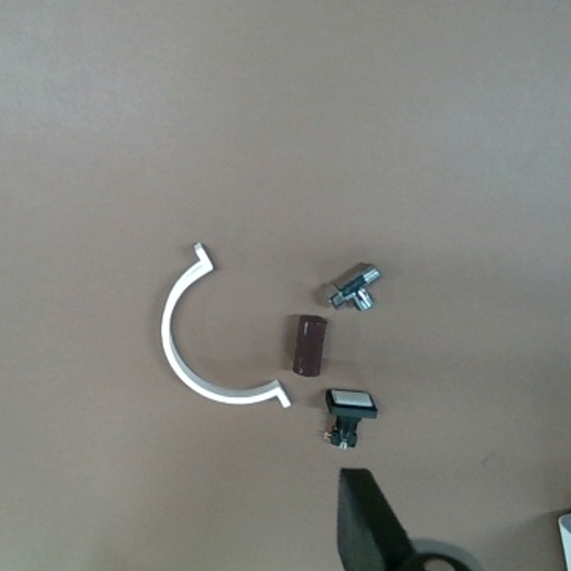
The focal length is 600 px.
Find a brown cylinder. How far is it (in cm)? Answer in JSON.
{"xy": [309, 323], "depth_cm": 63.0}
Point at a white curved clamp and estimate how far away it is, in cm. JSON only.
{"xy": [267, 391], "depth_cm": 64.7}
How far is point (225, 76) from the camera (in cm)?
60.3
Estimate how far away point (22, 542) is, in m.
0.711
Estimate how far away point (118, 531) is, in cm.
70.7
